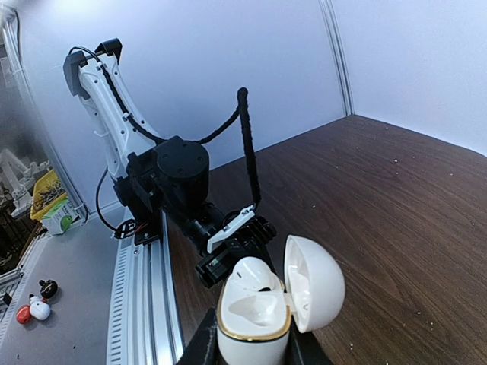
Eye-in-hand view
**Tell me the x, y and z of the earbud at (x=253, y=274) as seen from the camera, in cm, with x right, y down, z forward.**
(0.2, 3.4, 9.1)

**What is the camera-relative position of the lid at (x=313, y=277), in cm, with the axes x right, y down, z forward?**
(1.8, 2.6, 6.6)

